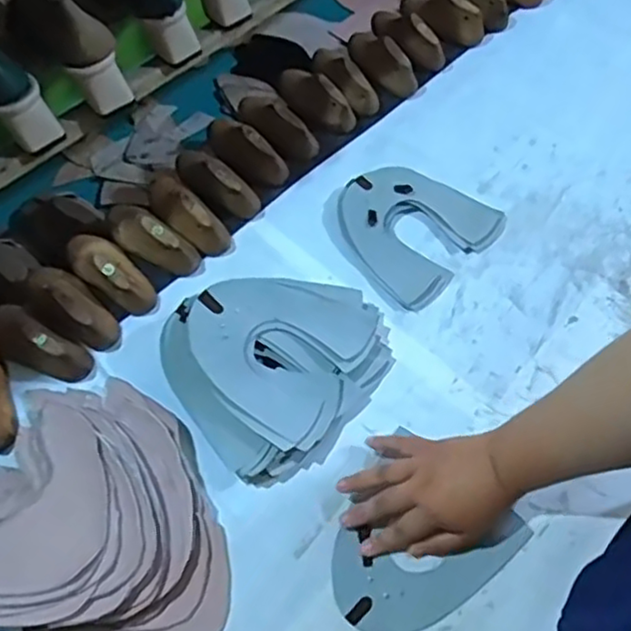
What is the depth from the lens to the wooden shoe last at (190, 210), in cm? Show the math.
Edge pixels: (150, 182), (229, 249)
Physical span across the line of sight ~ 12.1 cm
Span in the image = sqrt((229 - 150)**2 + (249 - 182)**2) = 104 px
Focal length ~ 670 px
Distance from the camera = focal length * physical span / span in the image = 670 * 12.1 / 104 = 78.0 cm
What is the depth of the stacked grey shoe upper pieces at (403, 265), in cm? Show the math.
Edge pixels: (346, 183), (447, 285)
Physical span across the line of sight ~ 16.7 cm
Span in the image = sqrt((447 - 346)**2 + (285 - 183)**2) = 144 px
Distance from the camera = focal length * physical span / span in the image = 670 * 16.7 / 144 = 77.7 cm
